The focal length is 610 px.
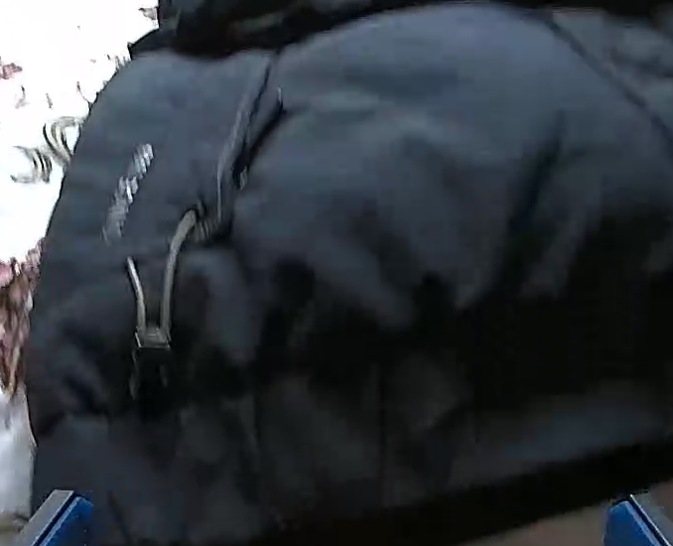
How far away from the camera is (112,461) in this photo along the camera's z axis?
0.475 ft

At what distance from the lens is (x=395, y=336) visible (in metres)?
0.15

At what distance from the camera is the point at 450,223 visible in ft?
0.53

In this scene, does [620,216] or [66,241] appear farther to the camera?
[66,241]

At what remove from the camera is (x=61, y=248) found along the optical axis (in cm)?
20.3

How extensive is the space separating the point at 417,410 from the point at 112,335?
8.5 centimetres

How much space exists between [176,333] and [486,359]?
8.1 centimetres

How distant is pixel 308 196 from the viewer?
6.92 inches

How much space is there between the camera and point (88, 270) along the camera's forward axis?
7.22 inches

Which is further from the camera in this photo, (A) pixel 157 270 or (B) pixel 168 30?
(B) pixel 168 30

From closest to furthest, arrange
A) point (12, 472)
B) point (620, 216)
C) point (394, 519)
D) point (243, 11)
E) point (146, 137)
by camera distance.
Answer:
point (394, 519)
point (620, 216)
point (12, 472)
point (146, 137)
point (243, 11)

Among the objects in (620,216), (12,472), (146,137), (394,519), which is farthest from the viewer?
(146,137)

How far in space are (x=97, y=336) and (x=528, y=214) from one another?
0.12 meters

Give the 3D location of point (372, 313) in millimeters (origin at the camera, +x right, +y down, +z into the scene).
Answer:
(9, 10, 152)

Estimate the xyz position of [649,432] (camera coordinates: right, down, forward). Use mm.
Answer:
(80, 40, 138)

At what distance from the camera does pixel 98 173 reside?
0.773ft

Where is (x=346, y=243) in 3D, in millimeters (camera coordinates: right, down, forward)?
(3, -8, 162)

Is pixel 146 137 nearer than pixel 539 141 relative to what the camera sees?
No

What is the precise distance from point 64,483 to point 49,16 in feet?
1.54

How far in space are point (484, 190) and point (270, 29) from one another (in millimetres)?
210

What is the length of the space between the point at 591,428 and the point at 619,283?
4.0 centimetres

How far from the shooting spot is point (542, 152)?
0.17m

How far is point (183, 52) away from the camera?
38.3 centimetres
